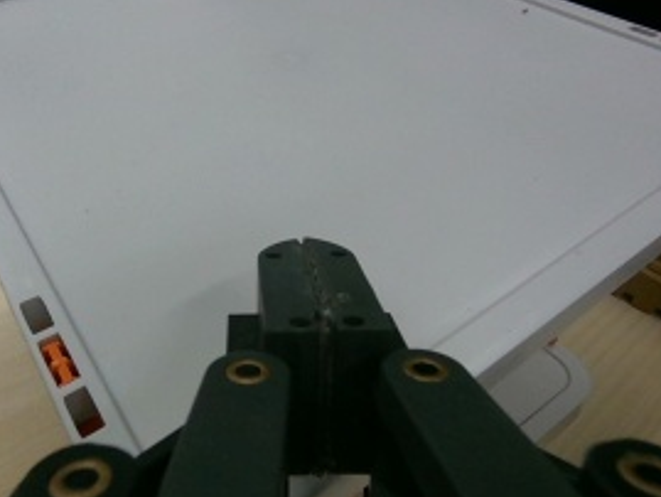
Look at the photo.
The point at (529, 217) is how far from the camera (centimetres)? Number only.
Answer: 14.1
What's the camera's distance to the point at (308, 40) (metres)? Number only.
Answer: 0.208
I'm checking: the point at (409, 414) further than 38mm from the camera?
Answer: yes
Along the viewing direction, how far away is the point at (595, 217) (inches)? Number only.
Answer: 5.6
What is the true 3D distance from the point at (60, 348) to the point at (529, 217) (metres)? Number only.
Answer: 0.114
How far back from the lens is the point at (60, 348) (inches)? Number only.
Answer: 3.9
